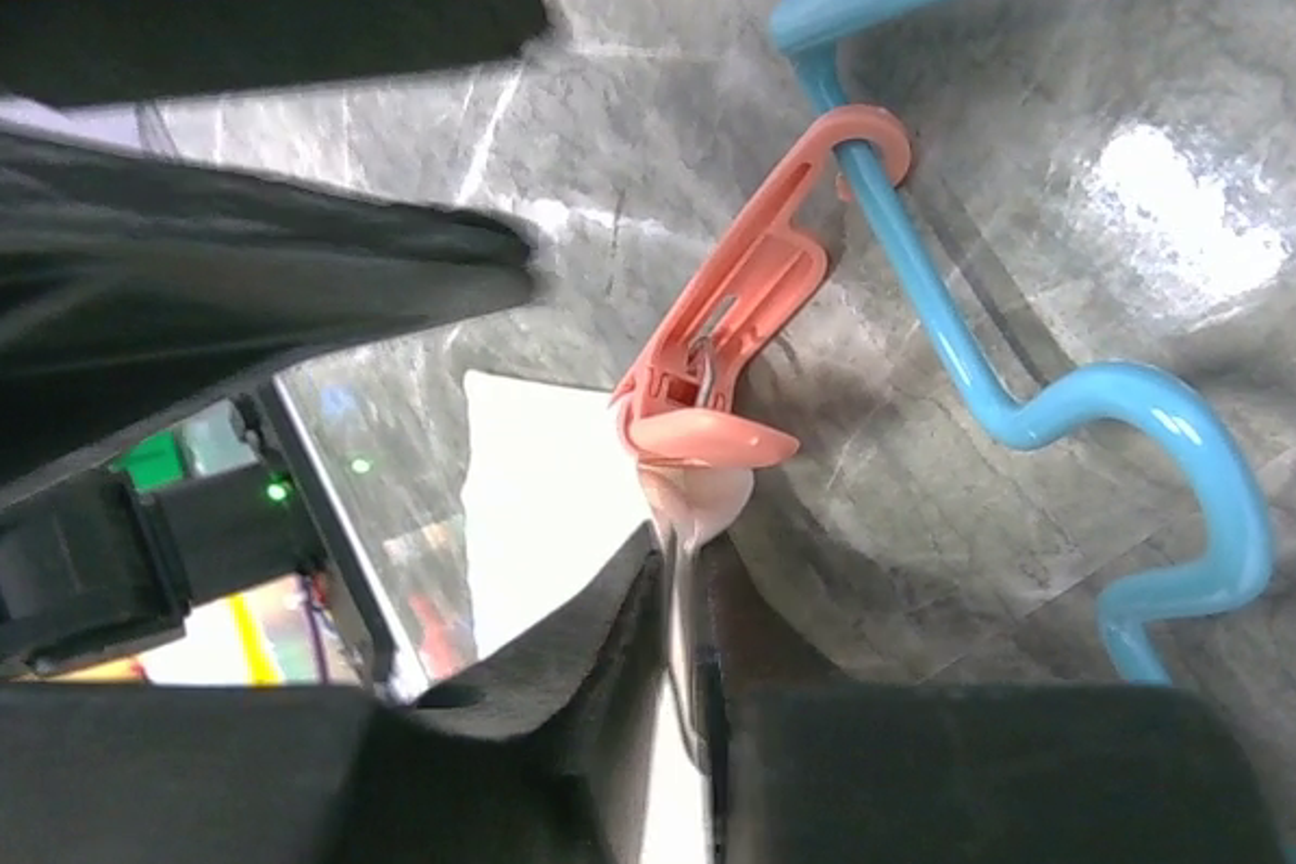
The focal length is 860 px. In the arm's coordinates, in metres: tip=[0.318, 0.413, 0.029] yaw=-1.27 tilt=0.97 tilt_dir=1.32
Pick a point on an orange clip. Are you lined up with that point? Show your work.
Orange clip: at (760, 274)
Going straight down, the gripper lands at: (732, 516)
Error right in the image ≈ 0.014 m
Error up in the image ≈ 0.048 m
Image right, in the arm's axes = (cos(yaw), sin(yaw)) = (cos(-1.27), sin(-1.27)) = (0.296, -0.955)
Image up, in the arm's axes = (-sin(yaw), cos(yaw)) = (0.955, 0.296)
Move = error right × image right + error up × image up = 0.014 × (0.296, -0.955) + 0.048 × (0.955, 0.296) = (0.050, 0.001) m
Goal = tip + move = (0.318, 0.413) + (0.050, 0.001) = (0.368, 0.414) m
Distance to move = √(0.050² + 0.001²) = 0.050 m
Lined up (within 0.02 m)? 0.050 ≥ 0.02, so no
